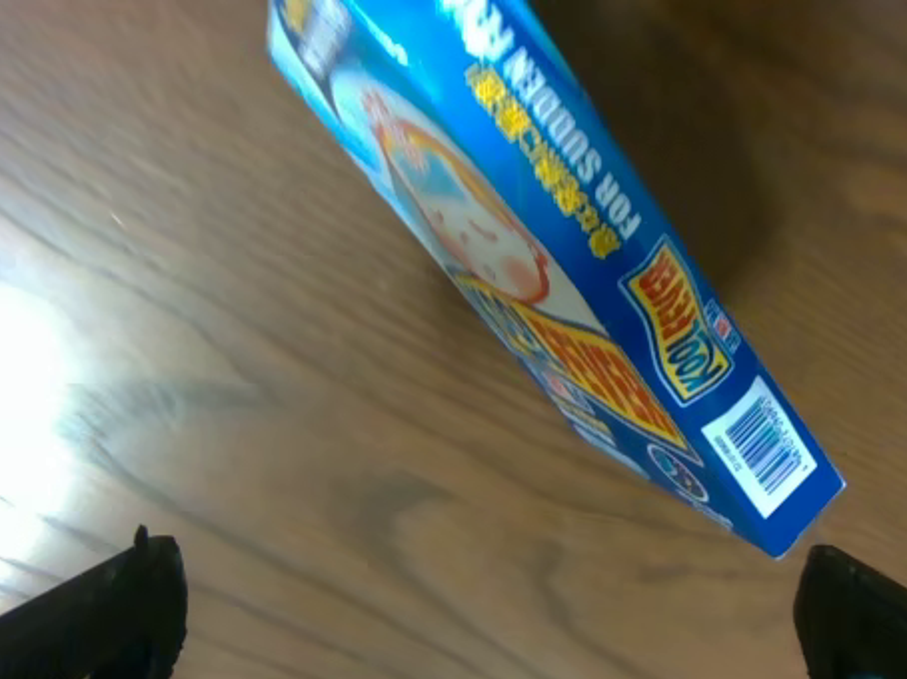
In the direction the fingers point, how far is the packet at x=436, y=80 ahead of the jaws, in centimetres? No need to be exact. 4cm
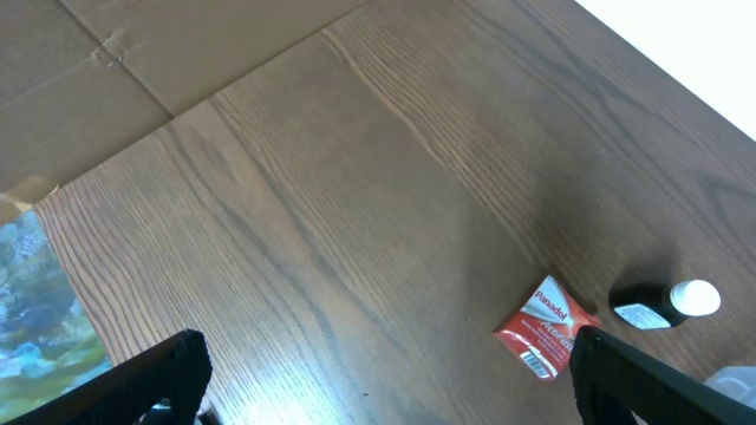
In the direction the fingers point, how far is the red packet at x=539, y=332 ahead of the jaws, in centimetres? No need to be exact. 23cm
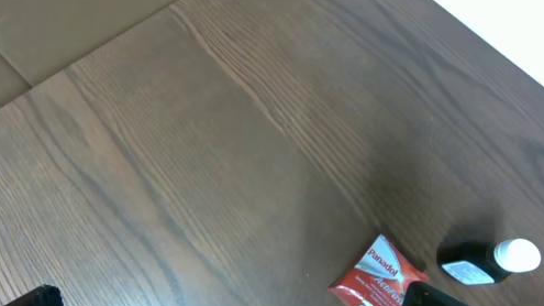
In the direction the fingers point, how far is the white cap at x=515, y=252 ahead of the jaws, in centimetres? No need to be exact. 20cm
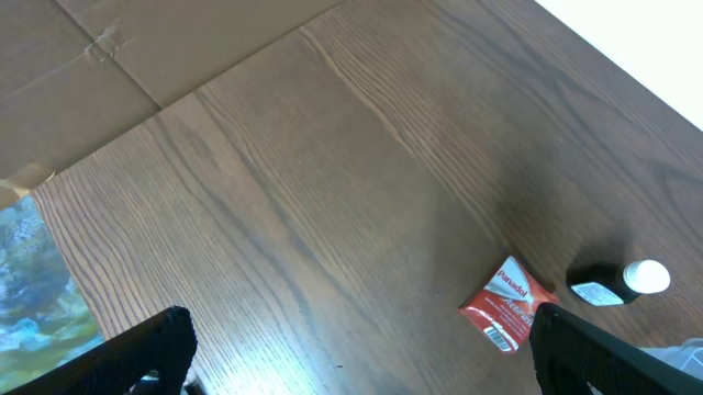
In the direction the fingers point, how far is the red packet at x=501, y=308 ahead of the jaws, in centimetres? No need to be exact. 23cm
